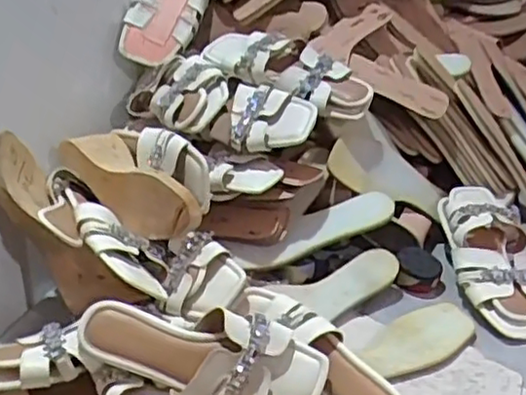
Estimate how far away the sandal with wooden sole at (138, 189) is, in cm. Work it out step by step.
Opposite edges: (68, 139), (187, 232)
True size ≈ 18.1 cm
Apparent size = sqrt((187 - 68)^2 + (232 - 139)^2) = 151 px
Focal length ≈ 660 px
Distance = focal length * true size / apparent size = 660 * 18.1 / 151 = 79.1 cm
